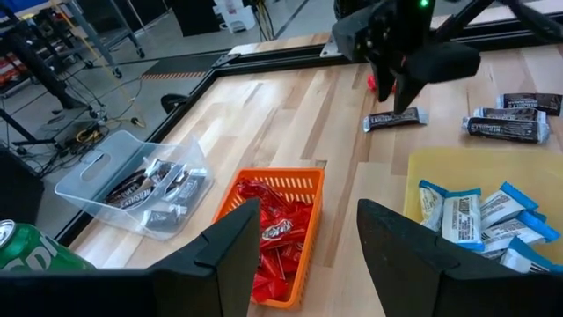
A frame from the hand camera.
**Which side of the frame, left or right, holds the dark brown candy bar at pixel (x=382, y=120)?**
Right

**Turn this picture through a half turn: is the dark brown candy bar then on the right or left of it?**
Left

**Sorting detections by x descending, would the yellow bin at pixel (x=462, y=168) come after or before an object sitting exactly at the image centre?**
Before

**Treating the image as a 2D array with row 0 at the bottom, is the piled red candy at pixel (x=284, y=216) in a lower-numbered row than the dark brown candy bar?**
Yes

